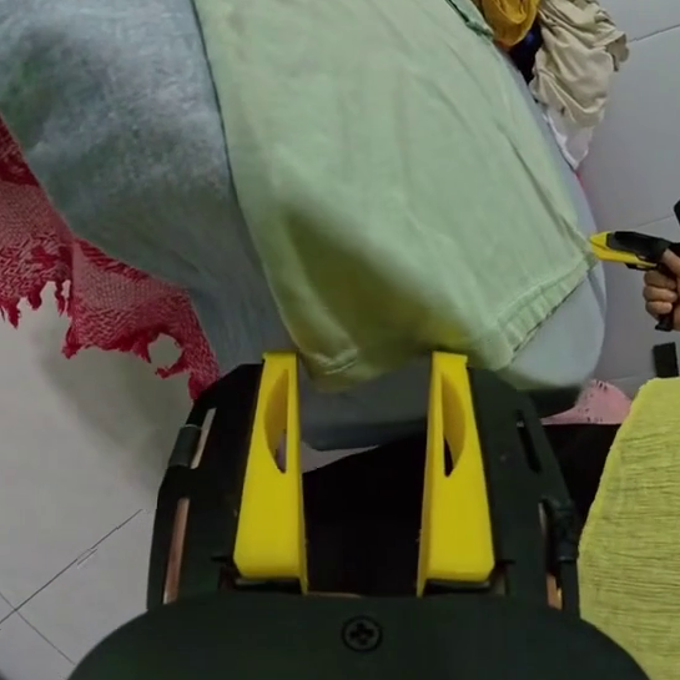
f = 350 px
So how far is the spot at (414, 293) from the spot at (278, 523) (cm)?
Just about 10.6 cm.

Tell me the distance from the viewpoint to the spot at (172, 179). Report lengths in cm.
Approximately 10.5 cm.

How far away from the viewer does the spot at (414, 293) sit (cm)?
Roughly 14.4 cm from the viewpoint.

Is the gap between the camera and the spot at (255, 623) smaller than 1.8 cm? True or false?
false

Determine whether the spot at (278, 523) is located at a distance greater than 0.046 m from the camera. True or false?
true

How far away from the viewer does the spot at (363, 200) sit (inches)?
The camera is 5.4 in from the spot at (363, 200).

